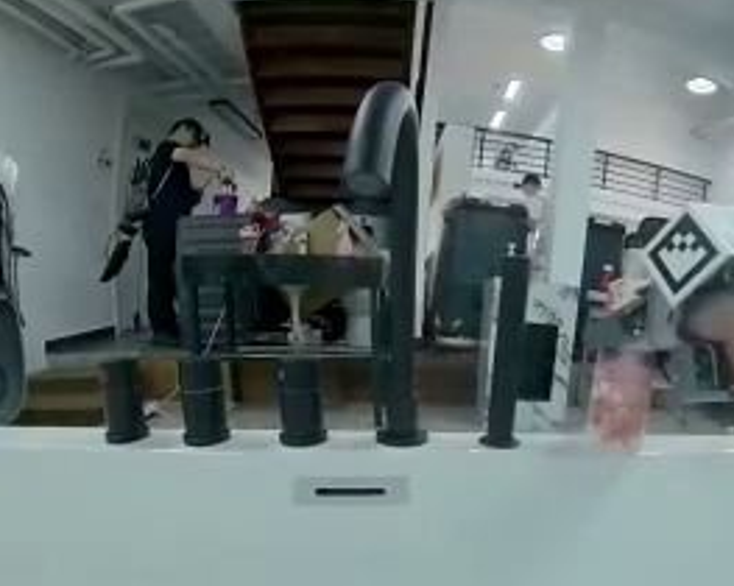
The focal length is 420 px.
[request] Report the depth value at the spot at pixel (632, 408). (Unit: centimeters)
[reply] 37.0 cm
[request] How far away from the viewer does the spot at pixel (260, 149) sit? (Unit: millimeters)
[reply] 6318 mm
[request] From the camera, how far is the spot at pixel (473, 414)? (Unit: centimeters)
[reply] 244.9 cm
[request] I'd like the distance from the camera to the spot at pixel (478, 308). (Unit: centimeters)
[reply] 286.2 cm
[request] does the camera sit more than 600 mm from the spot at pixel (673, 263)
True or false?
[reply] False
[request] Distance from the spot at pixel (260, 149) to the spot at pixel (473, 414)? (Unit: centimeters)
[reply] 515.4 cm
